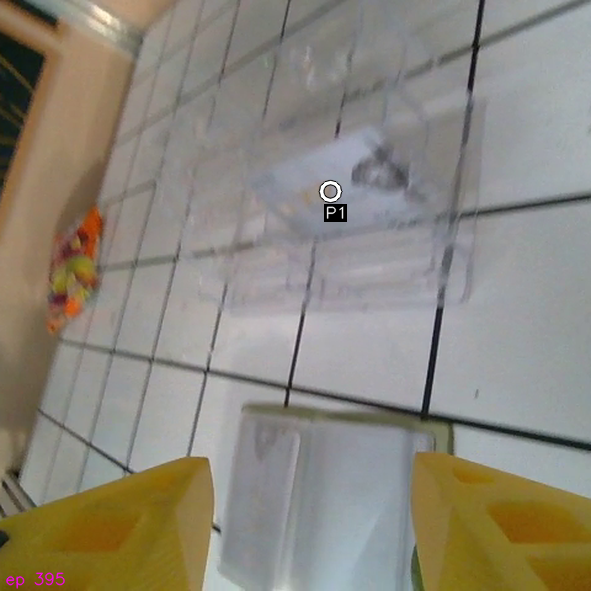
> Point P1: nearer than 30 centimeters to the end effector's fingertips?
yes
